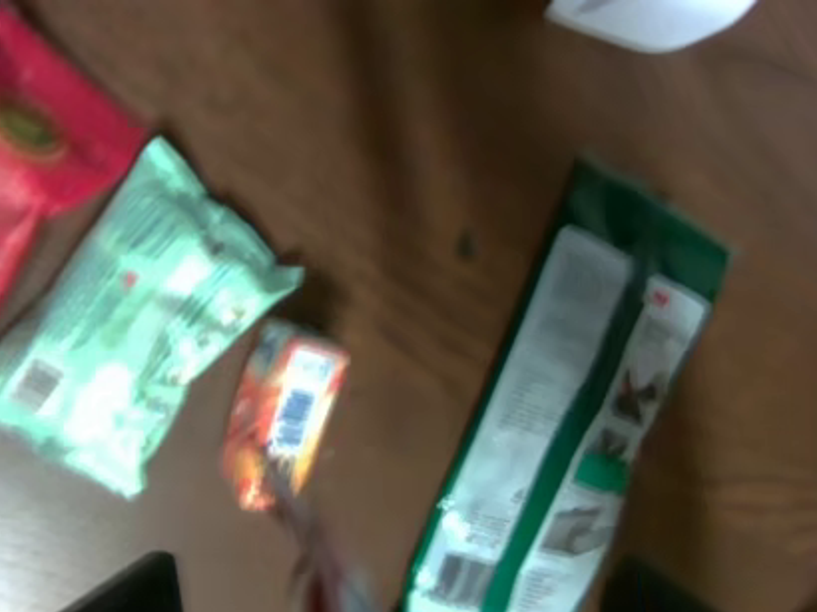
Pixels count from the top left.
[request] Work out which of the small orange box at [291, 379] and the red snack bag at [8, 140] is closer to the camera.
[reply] the red snack bag
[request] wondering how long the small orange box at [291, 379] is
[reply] about 0.078 m
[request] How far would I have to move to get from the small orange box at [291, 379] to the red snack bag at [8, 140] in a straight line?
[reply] about 0.132 m
